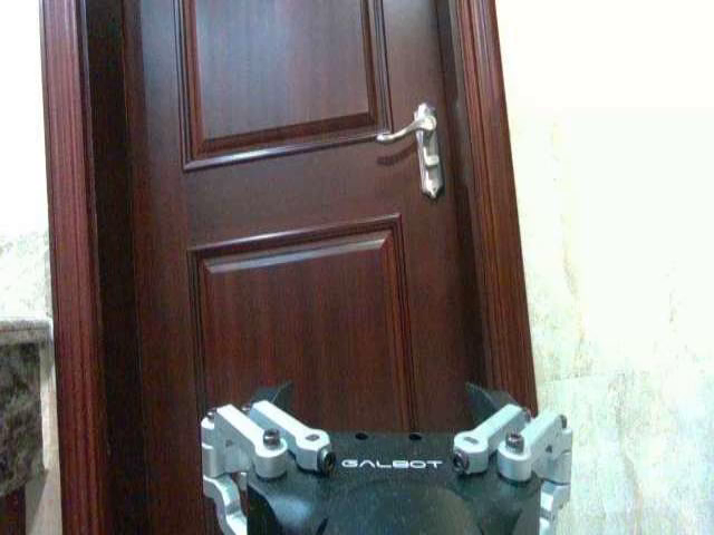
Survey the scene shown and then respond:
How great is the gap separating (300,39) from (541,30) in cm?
46.4

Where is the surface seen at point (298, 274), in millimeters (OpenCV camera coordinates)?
(-130, 7, 728)

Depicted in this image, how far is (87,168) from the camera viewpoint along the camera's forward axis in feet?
2.113

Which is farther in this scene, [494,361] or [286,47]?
[286,47]

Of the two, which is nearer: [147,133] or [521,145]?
[521,145]

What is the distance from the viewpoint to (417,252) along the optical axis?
71.8 centimetres

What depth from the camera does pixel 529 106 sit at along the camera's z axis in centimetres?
63.3

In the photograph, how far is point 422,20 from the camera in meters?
0.745

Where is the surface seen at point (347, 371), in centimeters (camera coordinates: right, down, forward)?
(-3.1, 15.0, 71.5)

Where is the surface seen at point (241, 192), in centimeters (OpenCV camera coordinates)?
(-24.9, -11.9, 74.3)

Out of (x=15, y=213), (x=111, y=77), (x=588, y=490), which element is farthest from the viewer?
(x=111, y=77)

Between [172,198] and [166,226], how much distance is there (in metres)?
0.045

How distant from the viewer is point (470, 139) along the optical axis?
635 millimetres

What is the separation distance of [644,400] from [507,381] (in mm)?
221

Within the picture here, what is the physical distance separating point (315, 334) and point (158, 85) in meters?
0.515

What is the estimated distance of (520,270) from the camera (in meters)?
0.603

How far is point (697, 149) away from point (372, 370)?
2.061 ft

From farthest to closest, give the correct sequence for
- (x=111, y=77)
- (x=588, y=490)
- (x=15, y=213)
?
1. (x=111, y=77)
2. (x=15, y=213)
3. (x=588, y=490)

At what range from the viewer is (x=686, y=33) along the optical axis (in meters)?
0.625

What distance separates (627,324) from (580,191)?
0.597 ft

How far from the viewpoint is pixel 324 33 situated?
0.758 meters

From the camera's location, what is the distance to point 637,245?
0.604 metres

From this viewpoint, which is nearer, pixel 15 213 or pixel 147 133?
pixel 15 213
